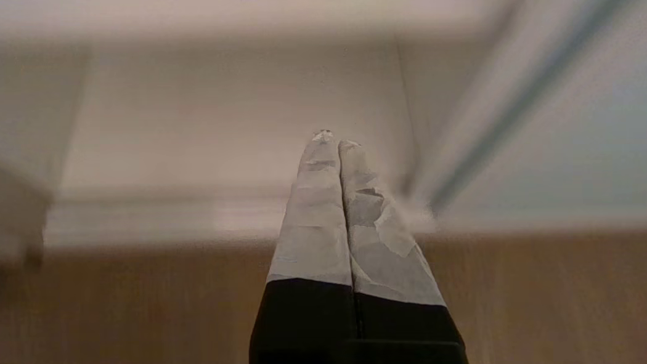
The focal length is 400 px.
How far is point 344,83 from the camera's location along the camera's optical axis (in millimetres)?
982

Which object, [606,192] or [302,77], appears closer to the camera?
[606,192]

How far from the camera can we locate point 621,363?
849 millimetres

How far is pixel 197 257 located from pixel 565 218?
2.617 feet

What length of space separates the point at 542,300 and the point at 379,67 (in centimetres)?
65.2

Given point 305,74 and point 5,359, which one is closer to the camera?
point 5,359

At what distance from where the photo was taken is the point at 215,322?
0.817 meters

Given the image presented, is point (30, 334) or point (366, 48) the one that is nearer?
point (30, 334)

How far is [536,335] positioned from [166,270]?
800 millimetres

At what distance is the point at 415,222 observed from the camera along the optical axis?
0.852 meters

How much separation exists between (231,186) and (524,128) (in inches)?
22.62

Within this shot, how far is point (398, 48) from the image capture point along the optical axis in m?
1.025

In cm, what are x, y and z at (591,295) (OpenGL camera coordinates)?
(58.4, -24.7, -90.4)

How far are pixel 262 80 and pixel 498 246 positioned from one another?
2.232ft

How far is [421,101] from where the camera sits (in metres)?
0.844

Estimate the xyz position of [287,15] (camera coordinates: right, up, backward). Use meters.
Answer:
(-0.040, 0.184, -0.430)

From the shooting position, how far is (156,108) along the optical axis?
3.012ft

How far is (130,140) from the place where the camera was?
2.892ft

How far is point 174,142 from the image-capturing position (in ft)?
2.906

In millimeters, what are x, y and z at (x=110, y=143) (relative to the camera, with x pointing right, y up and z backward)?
(-488, 87, -874)

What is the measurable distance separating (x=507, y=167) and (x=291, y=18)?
378 mm
